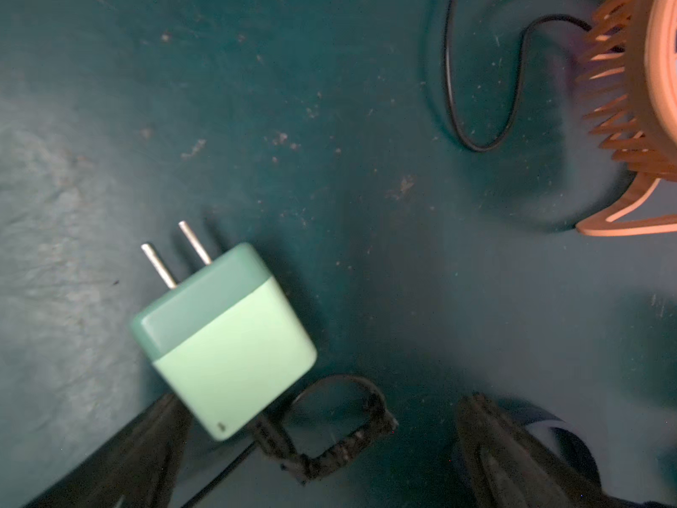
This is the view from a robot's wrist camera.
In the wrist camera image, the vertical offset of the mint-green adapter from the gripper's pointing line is 0.027 m up.
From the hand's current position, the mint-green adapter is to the left.
